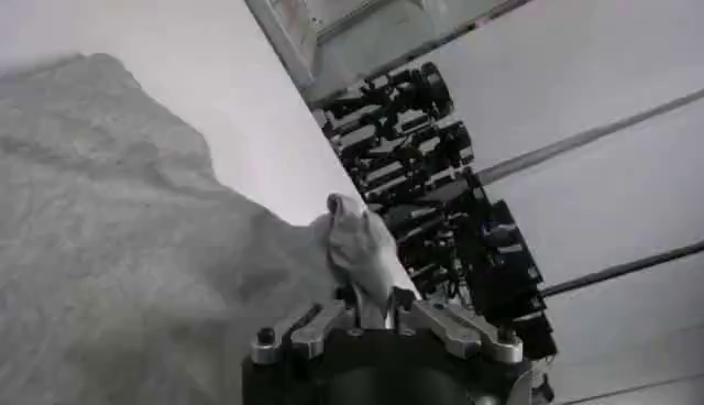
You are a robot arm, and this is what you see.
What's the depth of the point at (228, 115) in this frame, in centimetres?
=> 35.2 cm
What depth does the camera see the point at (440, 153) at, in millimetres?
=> 1322 mm
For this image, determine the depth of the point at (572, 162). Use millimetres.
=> 1969 mm
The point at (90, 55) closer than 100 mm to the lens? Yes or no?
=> no
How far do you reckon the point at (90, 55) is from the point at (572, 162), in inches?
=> 87.6 in
